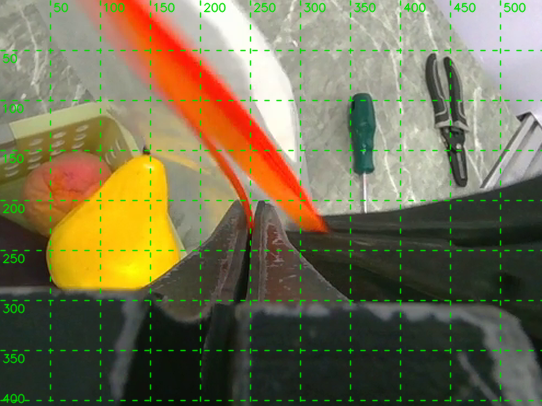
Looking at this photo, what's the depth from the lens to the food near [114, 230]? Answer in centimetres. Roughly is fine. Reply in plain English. The camera is separated from the food near [114, 230] by 26 cm.
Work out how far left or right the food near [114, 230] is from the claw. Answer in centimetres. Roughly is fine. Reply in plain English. Taken left-right from the claw, the food near [114, 230] is located 8 cm left.
